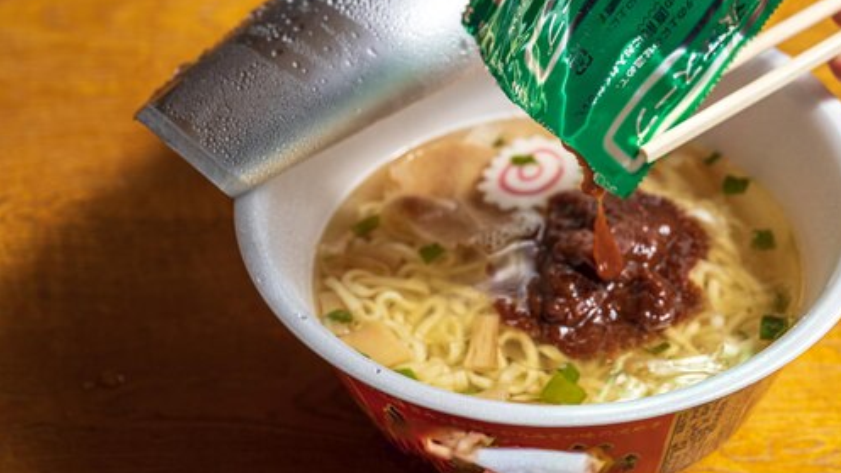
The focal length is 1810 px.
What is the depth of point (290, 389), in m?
0.422
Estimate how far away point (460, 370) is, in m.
0.404
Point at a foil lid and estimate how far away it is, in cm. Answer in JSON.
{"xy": [351, 27], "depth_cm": 41.9}
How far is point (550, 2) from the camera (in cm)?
37.9
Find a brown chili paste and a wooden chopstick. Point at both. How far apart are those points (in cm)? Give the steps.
Brown chili paste: pixel (619, 297), depth ≈ 41.2 cm
Wooden chopstick: pixel (787, 68), depth ≈ 40.3 cm
Gap in the image plane ≈ 6.3 cm
Depth gap = 41.2 − 40.3 = 0.9 cm
Distance = √(gap in the image plane² + depth gap²) = √(6.3² + 0.9²) = 6.4 cm
